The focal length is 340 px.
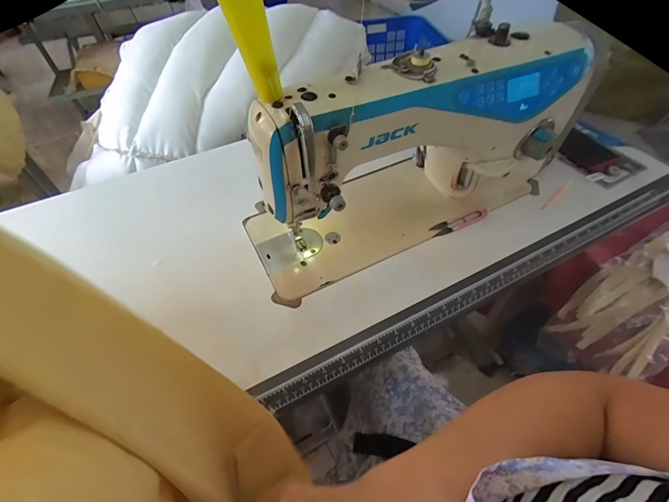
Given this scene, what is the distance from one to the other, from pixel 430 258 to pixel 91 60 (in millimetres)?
1696

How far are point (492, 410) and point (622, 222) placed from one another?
460mm

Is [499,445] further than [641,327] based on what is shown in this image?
No

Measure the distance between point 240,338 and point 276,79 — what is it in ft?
0.985

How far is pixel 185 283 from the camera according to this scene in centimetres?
47.2

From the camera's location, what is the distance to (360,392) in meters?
0.608

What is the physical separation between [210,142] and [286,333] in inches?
20.47

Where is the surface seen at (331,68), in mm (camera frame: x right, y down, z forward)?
(-7, -426, 787)

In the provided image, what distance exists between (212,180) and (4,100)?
596 millimetres

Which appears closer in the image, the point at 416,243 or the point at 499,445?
the point at 499,445

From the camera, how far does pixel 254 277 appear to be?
0.478 m

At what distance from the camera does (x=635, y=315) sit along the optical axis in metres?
0.633

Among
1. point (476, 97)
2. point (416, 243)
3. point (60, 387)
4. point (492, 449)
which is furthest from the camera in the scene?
point (416, 243)

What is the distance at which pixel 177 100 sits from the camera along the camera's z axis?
0.720 meters

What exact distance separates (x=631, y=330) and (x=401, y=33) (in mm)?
2132

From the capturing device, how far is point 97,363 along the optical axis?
0.205m

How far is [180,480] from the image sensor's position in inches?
9.38

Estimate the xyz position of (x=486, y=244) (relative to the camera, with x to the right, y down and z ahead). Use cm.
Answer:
(24.3, -1.0, 53.7)

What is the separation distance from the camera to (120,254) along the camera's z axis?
20.39 inches

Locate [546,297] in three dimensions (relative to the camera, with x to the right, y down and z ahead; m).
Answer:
(0.596, 0.132, 0.949)

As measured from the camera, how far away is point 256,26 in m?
0.313

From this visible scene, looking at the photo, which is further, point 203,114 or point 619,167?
point 203,114

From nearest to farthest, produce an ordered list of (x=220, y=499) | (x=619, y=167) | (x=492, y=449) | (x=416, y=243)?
(x=492, y=449) < (x=220, y=499) < (x=416, y=243) < (x=619, y=167)
